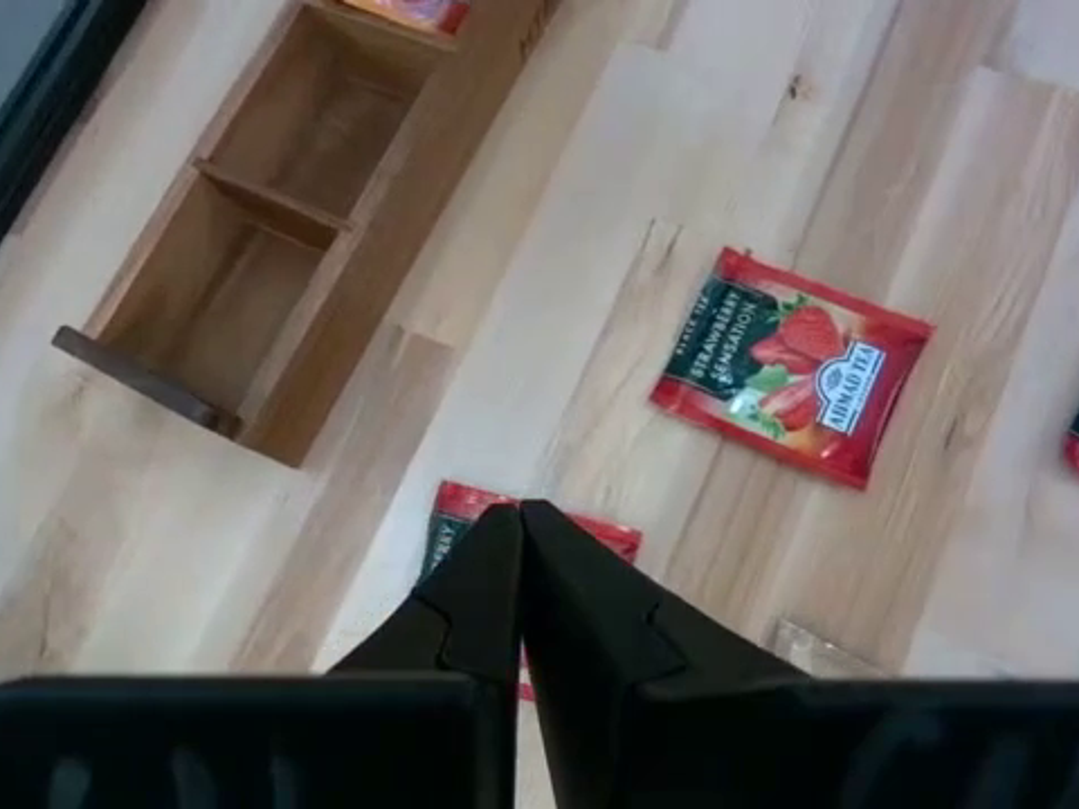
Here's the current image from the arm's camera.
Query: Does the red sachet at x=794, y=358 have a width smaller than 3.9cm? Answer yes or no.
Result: No
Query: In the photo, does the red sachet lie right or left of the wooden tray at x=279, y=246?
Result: Right
